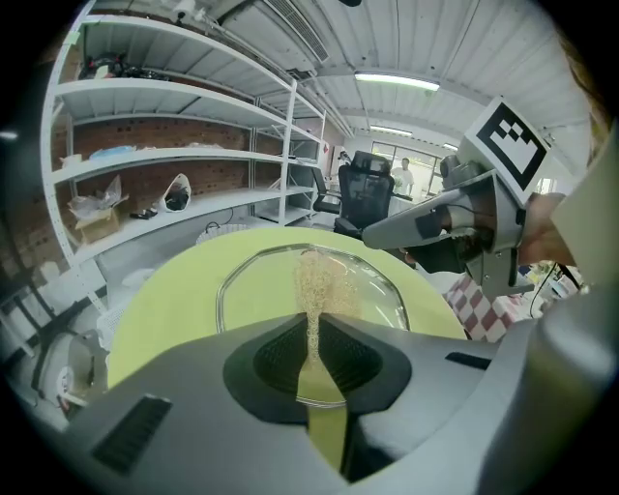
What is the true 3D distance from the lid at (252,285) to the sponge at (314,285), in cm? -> A string stretched from the lid at (252,285) to the sponge at (314,285) would measure 15cm.
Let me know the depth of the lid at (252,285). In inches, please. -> From where the picture was taken, the lid at (252,285) is about 9in away.
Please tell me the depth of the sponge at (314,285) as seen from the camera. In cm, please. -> The depth of the sponge at (314,285) is 13cm.
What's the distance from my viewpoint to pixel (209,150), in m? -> Pixel (209,150) has a depth from the camera of 0.83m.
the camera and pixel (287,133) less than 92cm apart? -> no
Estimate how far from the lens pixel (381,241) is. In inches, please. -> The camera sees pixel (381,241) at a depth of 6in.
